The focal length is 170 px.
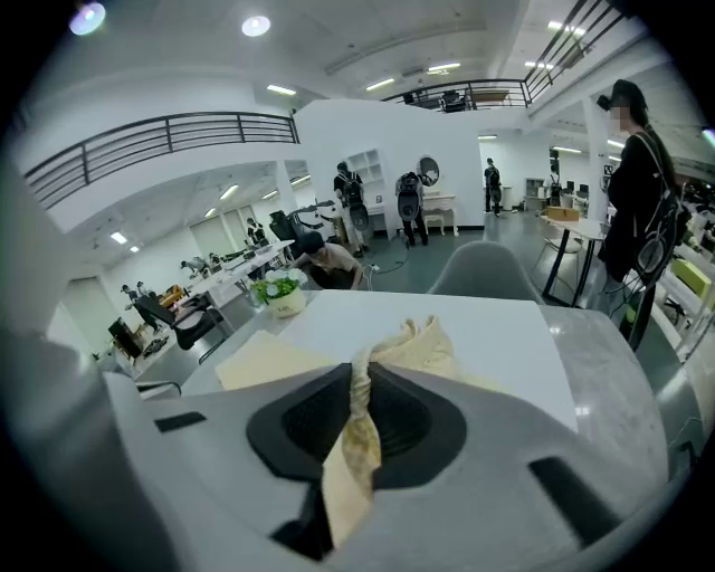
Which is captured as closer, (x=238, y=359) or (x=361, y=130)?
(x=238, y=359)

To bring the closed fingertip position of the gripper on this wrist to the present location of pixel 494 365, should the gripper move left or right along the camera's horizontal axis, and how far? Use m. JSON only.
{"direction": "right", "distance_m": 0.277}

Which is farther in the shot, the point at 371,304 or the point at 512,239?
the point at 512,239

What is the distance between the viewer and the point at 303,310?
23.69 inches

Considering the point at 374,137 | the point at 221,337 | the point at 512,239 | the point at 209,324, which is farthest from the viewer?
the point at 374,137

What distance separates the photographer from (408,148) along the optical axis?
2.83 metres

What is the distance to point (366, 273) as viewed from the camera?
2.54 m

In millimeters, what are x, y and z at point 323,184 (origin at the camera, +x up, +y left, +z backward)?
(2514, 921, -4061)

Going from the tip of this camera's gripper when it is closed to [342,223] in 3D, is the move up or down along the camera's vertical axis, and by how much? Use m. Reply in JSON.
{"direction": "up", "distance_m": 1.393}

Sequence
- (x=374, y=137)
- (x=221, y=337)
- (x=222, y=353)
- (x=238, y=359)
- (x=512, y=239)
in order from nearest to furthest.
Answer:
(x=238, y=359), (x=222, y=353), (x=221, y=337), (x=512, y=239), (x=374, y=137)

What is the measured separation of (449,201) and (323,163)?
10.331 ft

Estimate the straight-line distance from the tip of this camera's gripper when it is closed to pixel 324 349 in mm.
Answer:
346

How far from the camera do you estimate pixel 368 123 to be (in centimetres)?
282.7

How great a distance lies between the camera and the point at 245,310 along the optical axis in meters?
2.41

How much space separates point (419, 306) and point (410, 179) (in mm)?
2834

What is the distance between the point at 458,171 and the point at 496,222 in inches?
63.52

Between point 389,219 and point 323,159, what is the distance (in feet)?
7.68

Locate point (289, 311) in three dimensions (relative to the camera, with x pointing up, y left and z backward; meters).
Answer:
(-0.111, 0.245, -0.574)

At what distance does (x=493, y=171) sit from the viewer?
3.27 m

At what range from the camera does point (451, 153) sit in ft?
8.46

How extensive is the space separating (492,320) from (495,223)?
4273 millimetres

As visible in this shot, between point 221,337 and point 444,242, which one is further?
point 444,242

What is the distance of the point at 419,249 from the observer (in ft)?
9.35

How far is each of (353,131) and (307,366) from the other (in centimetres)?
441.0

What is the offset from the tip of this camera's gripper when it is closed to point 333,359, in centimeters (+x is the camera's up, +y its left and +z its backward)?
(-13.6, 5.2, -27.3)

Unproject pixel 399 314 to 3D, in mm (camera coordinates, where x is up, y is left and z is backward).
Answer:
(-99, -117, -470)

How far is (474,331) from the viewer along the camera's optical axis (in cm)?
34.7
